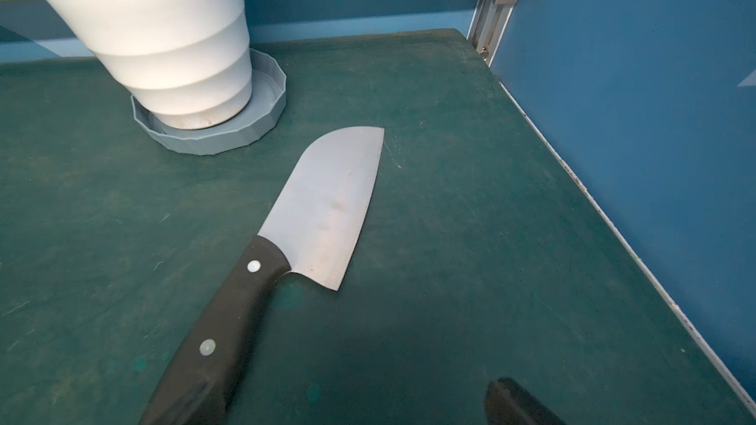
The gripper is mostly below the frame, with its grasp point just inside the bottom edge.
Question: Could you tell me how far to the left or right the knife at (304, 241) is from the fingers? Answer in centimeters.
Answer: 3.5 centimeters left

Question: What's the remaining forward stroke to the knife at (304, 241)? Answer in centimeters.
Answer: About 12.0 centimeters

